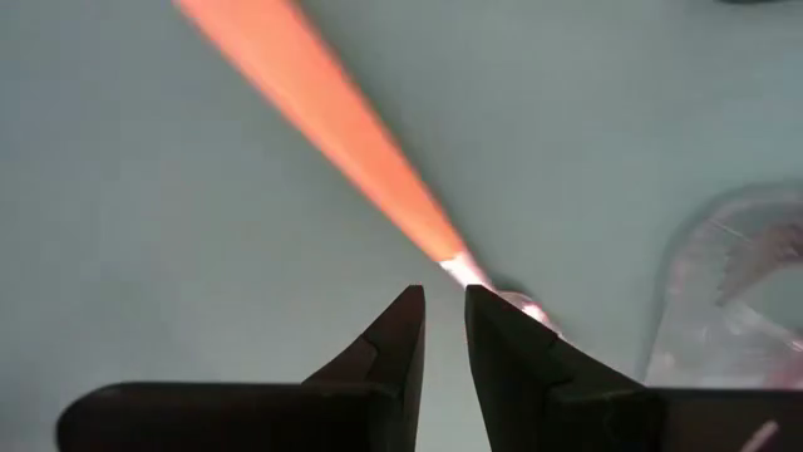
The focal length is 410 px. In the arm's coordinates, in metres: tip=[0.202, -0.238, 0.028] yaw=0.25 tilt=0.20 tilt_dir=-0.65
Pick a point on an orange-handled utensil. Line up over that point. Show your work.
Orange-handled utensil: at (260, 30)
Where the gripper would land: (423, 242)
Offset right in the picture ~ -0.043 m
Offset up in the picture ~ 0.065 m
Picture right, in the arm's axes = (cos(yaw), sin(yaw)) = (cos(0.25), sin(0.25)) = (0.969, 0.247)
Picture up, in the arm's axes = (-sin(yaw), cos(yaw)) = (-0.247, 0.969)
Move = offset right * picture right + offset up * picture up = -0.043 * (0.969, 0.247) + 0.065 * (-0.247, 0.969) = (-0.058, 0.052) m
Goal = tip + move = (0.202, -0.238) + (-0.058, 0.052) = (0.144, -0.186) m
Distance to move = sqrt((-0.058)**2 + 0.052**2) = 0.078 m
Lined up already (within 0.02 m)? 0.078 >= 0.02, so no
